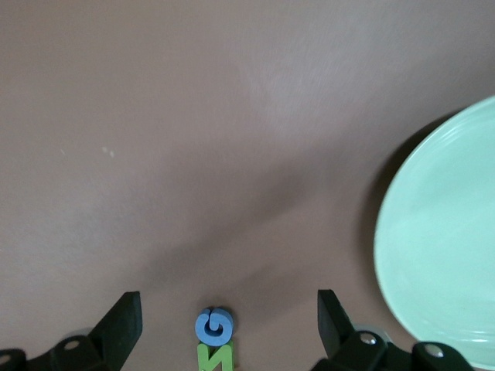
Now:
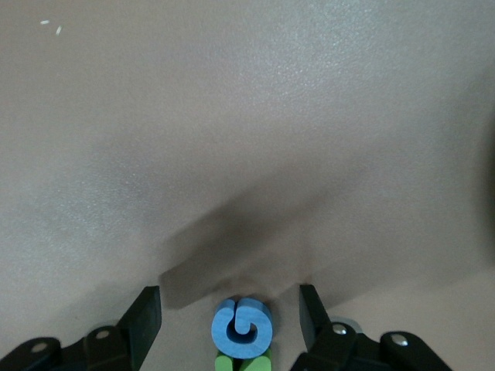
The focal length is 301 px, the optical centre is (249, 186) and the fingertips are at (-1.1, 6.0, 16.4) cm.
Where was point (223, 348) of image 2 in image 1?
[202, 338]
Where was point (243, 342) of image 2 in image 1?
[214, 336]
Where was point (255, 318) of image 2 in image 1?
[222, 320]
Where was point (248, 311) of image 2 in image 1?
[217, 316]
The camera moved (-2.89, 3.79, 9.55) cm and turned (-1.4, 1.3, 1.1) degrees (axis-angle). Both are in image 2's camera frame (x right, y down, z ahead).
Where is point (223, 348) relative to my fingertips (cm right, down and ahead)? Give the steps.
Match in image 1: (202, 338)
Lens distortion: small
With the camera's turn undone = (202, 338) rotated by (1.4, -1.3, -1.1) degrees = (198, 330)
Disparity in x = 198 − 223 = -25 px
Pixels from centre = 198 − 249 = -51 px
Depth = (focal length × move right − pixels from centre × move ahead) / disparity = (301 × (-2.89) − (-51) × 9.55) / (-25) = (-869.89 − (-487.05)) / (-25) = -382.84 / (-25) = 15.3 cm
Right of the camera = (x − centre x) × depth / focal length = (223 − 249) × 15.3 / 301 = -1.3 cm
Down from the camera = (y − centre y) × depth / focal length = (348 − 186) × 15.3 / 301 = 8.2 cm
Offset = (right, down, depth) − fingertips = (-1.3, 8.2, 15.3) − (-1.1, 6.0, 16.4) = (-0.2, 2.2, -1.1) cm
Is that point where the fingertips would close? no
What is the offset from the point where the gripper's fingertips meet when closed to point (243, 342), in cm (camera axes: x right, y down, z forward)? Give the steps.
Match in image 1: (214, 336)
Lens distortion: small
With the camera's turn undone = (214, 336) rotated by (1.4, -1.3, -1.1) degrees = (210, 328)
Disparity in x = 210 − 243 = -33 px
Pixels from centre = 210 − 249 = -39 px
Depth = (focal length × move right − pixels from centre × move ahead) / disparity = (301 × (-2.89) − (-39) × 9.55) / (-33) = (-869.89 − (-372.45)) / (-33) = -497.44 / (-33) = 15.1 cm
Right of the camera = (x − centre x) × depth / focal length = (243 − 249) × 15.1 / 301 = -0.3 cm
Down from the camera = (y − centre y) × depth / focal length = (342 − 186) × 15.1 / 301 = 7.8 cm
Offset = (right, down, depth) − fingertips = (-0.3, 7.8, 15.1) − (-1.1, 6.0, 16.4) = (0.8, 1.8, -1.3) cm
Is that point where the fingertips would close? no
